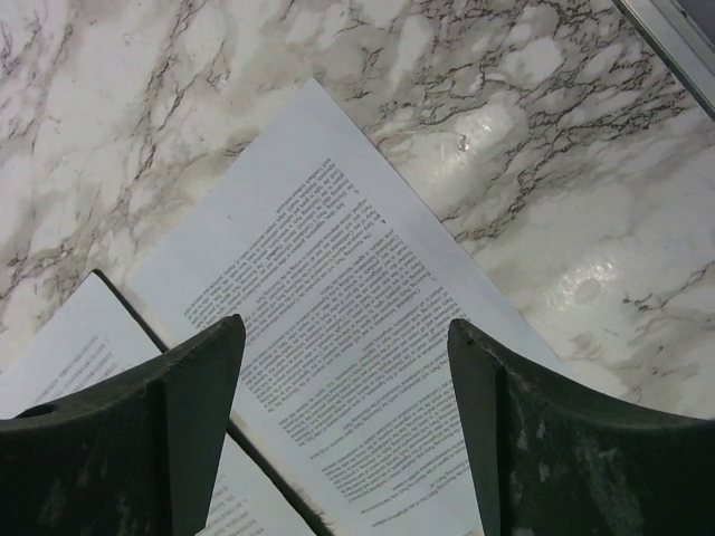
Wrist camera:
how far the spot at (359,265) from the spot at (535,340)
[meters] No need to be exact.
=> 0.12
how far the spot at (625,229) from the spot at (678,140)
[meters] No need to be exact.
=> 0.05
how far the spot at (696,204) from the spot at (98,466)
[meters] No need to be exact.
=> 0.29
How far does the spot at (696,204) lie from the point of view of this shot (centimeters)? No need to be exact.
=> 24
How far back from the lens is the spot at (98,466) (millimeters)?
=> 69
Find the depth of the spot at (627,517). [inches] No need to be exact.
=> 2
